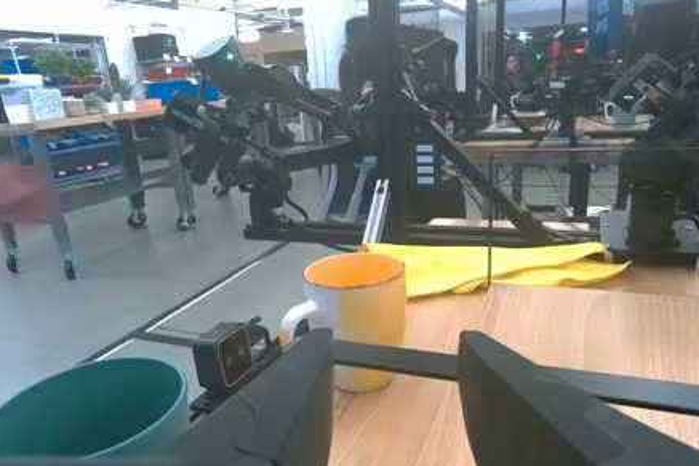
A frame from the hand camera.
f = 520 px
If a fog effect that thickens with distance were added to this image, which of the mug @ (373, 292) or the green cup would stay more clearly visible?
the green cup

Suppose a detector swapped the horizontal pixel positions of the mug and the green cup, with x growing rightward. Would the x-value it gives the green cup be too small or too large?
too large

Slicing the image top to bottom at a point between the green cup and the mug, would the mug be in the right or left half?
right

